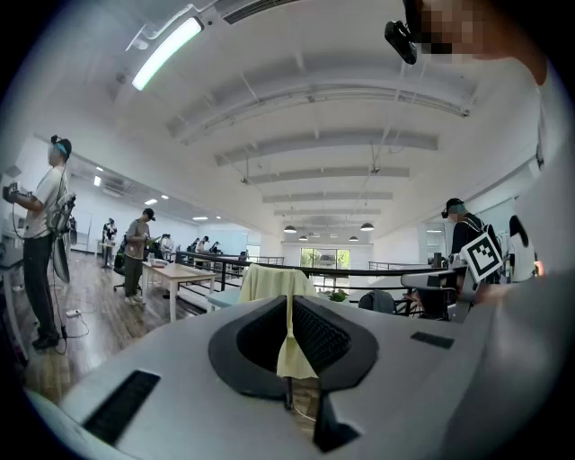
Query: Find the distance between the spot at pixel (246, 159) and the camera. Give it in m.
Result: Approximately 3.21 m.
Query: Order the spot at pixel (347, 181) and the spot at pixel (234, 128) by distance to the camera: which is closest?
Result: The spot at pixel (234, 128).
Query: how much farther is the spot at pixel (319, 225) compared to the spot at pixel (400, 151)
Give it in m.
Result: Approximately 3.93 m.
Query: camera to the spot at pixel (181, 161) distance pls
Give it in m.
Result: Approximately 2.52 m.
